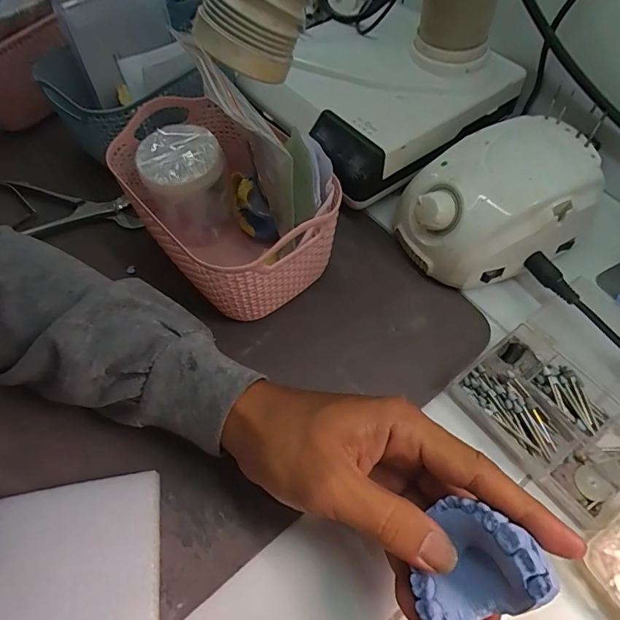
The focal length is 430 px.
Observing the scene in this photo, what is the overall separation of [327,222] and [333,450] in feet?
0.48

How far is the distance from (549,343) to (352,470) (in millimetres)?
192

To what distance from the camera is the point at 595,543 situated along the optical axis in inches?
9.92

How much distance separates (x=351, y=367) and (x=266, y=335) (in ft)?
0.23

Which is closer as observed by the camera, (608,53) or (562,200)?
(562,200)

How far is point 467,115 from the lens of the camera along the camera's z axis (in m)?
0.38

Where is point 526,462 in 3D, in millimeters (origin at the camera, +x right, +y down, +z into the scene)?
(140, 99, 281)

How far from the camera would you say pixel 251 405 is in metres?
0.24

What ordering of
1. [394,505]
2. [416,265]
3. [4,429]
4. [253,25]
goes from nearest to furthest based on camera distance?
[394,505]
[253,25]
[4,429]
[416,265]

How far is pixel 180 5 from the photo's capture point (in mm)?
424

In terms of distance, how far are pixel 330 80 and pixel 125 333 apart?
0.981ft

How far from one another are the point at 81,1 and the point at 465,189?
35.7 cm

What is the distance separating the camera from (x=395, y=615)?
246 millimetres

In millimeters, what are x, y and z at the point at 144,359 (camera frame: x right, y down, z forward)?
(-96, 29, 252)

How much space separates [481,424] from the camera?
29.5 cm

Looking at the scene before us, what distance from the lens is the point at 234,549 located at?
0.856 ft

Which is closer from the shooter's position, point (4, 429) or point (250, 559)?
point (250, 559)

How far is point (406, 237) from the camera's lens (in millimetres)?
354

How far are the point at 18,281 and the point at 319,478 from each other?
8.59 inches

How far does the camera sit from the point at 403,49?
39.4cm

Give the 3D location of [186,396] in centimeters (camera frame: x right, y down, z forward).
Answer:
(-7.1, 4.9, 24.9)

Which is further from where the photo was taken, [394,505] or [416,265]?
[416,265]

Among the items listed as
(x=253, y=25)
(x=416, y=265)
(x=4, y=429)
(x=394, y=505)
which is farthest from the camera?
(x=416, y=265)
